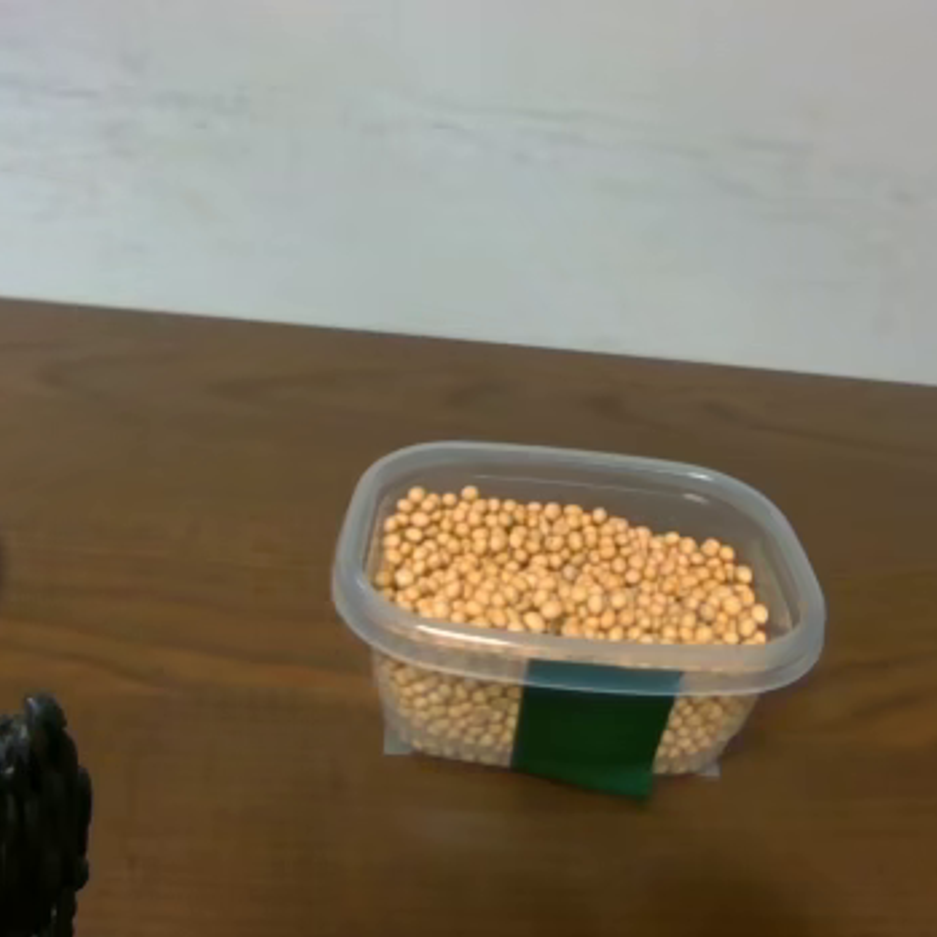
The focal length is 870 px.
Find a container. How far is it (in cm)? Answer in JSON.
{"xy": [463, 675], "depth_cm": 26.2}
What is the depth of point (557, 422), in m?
0.517
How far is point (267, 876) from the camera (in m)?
0.258
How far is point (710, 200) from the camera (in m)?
0.573
